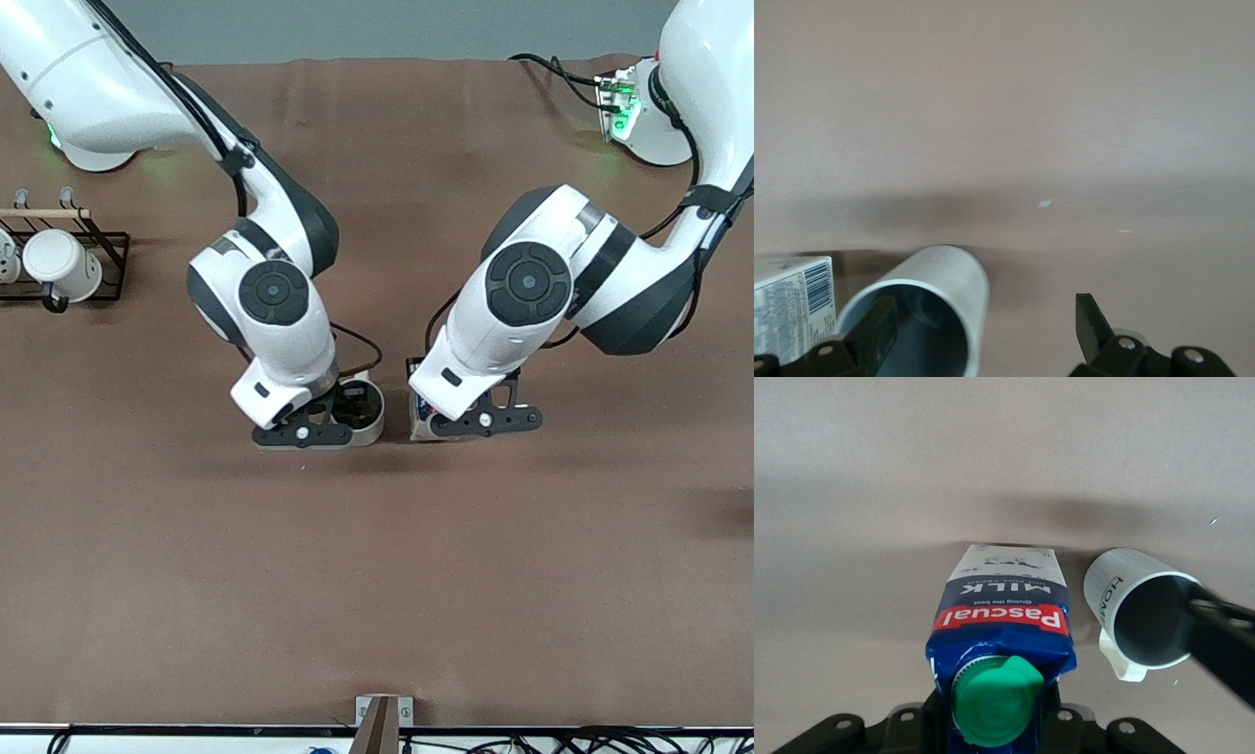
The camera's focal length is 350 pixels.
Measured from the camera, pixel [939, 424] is 311 millimeters away.
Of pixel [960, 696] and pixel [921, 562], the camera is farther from pixel [921, 562].
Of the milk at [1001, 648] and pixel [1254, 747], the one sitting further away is pixel [1254, 747].
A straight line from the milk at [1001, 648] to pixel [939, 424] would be 246 millimeters long.
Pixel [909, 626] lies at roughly 359 millimeters from the camera.
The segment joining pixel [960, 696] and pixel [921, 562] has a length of 235 millimeters.
